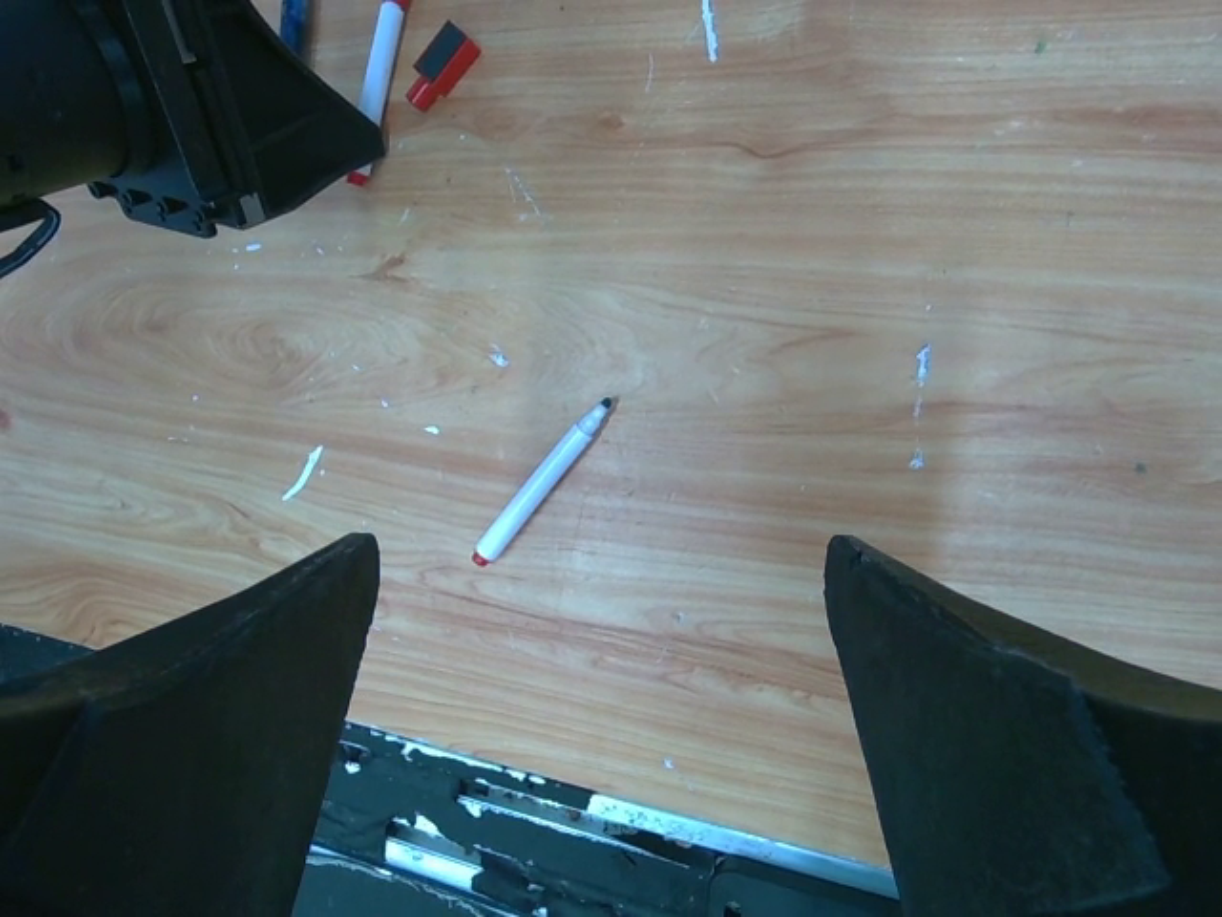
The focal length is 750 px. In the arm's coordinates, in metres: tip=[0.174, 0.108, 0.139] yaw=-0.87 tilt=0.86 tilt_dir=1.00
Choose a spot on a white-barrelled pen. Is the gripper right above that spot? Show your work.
White-barrelled pen: at (583, 430)
Where the gripper would land: (704, 488)
Offset right in the image ≈ -0.046 m
Offset up in the image ≈ 0.020 m
Image right, in the arm's axes = (cos(yaw), sin(yaw)) = (cos(-0.87), sin(-0.87)) = (0.645, -0.764)
Image up, in the arm's axes = (-sin(yaw), cos(yaw)) = (0.764, 0.645)
Move = offset right · image right + offset up · image up = -0.046 · (0.645, -0.764) + 0.020 · (0.764, 0.645) = (-0.014, 0.048) m
New position = tip + move = (0.174, 0.108) + (-0.014, 0.048) = (0.160, 0.156) m
Length of the move = √((-0.014)² + 0.048²) = 0.050 m
Lined up (within 0.02 m)? 0.050 ≥ 0.02, so no
